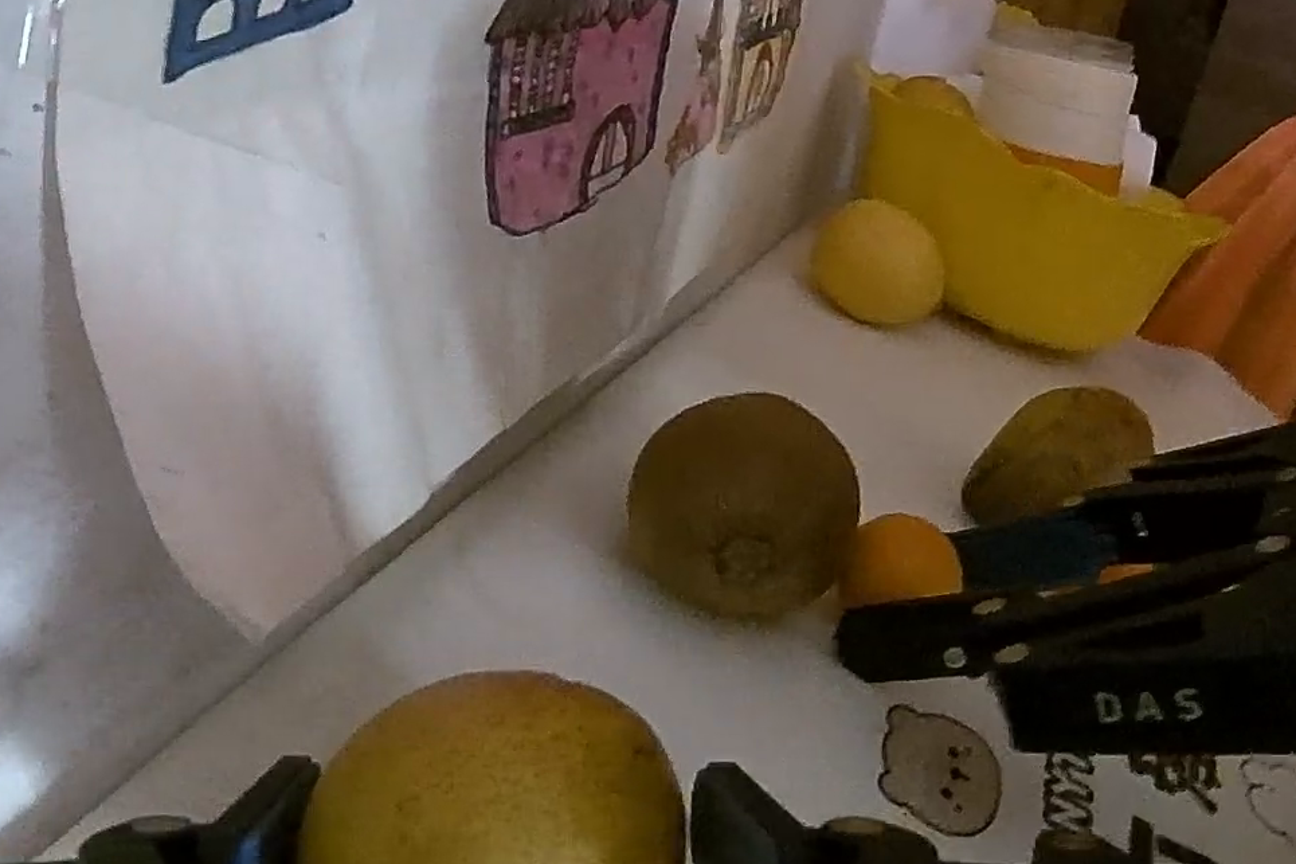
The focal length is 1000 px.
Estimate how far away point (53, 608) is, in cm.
13.8
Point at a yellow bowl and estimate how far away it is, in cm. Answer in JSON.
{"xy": [1053, 261], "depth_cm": 40.6}
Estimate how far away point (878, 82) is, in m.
0.45
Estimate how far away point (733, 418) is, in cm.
23.0
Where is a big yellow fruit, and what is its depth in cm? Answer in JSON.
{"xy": [494, 843], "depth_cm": 11.6}
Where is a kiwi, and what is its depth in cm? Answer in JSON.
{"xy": [740, 503], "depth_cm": 21.6}
